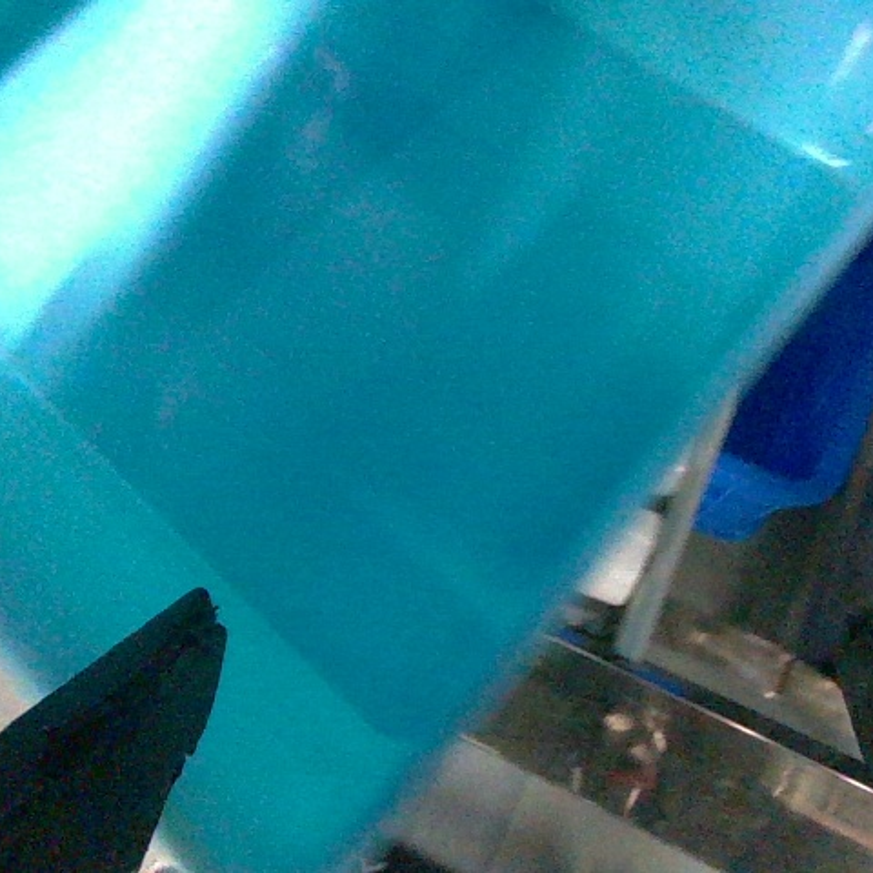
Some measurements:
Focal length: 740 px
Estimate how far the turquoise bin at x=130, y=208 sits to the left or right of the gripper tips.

left 0.123 m

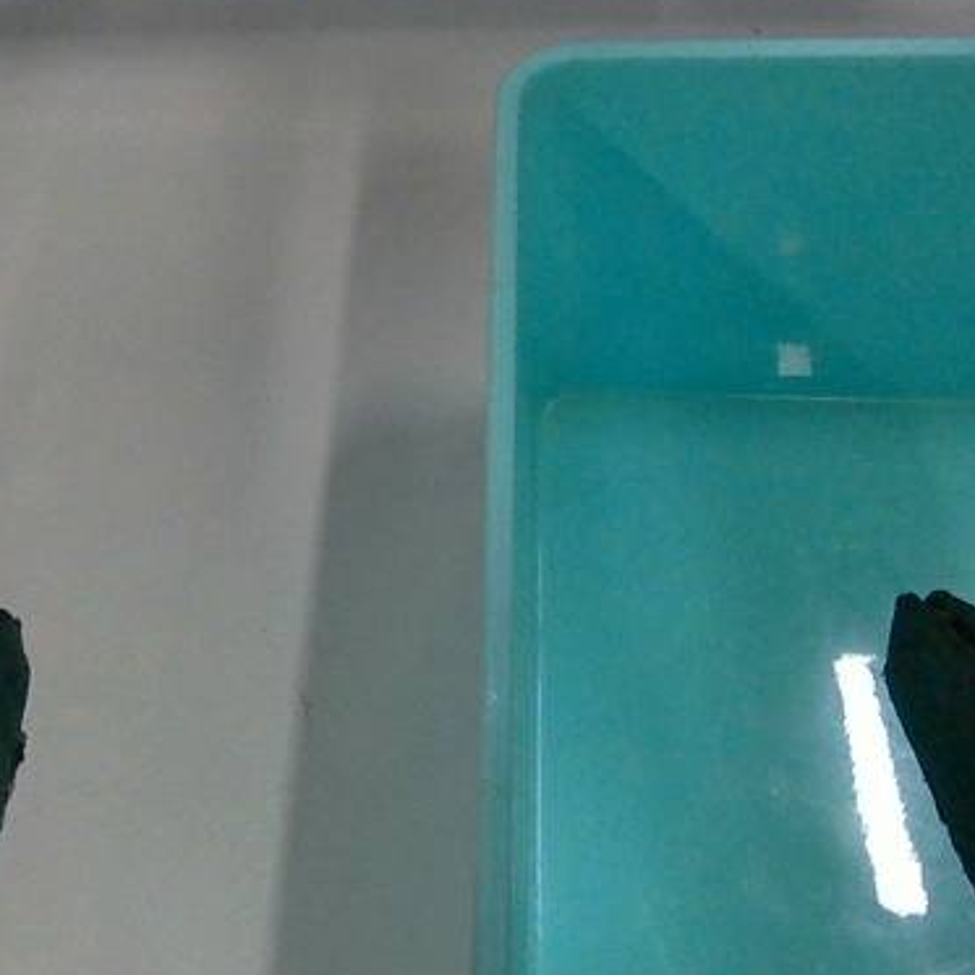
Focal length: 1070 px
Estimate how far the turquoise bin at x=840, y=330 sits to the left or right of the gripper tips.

right 0.095 m

